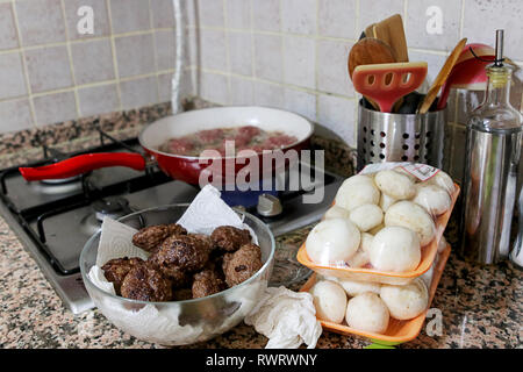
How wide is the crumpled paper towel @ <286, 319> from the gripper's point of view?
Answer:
0.078 m
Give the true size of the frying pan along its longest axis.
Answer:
0.464 m
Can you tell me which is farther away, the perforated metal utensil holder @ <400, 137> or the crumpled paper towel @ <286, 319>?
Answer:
the perforated metal utensil holder
